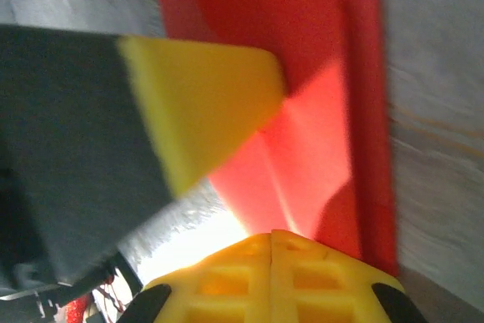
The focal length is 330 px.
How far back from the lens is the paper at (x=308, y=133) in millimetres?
85
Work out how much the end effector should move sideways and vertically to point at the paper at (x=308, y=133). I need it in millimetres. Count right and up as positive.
(10, 33)
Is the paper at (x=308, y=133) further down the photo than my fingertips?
no
